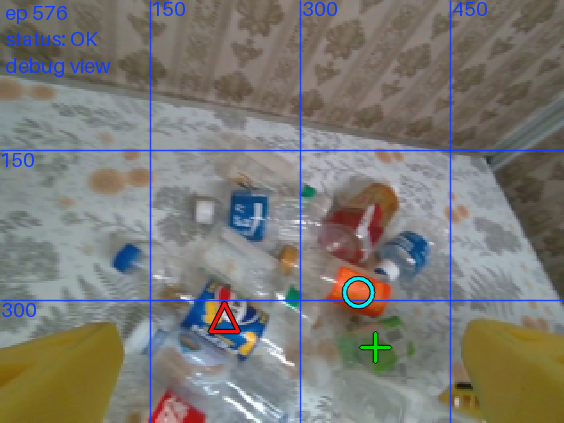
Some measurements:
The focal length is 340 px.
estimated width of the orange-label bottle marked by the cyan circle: 4.9 cm
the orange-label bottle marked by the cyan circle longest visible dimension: 7.6 cm
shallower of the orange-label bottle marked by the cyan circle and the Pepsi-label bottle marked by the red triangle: the Pepsi-label bottle
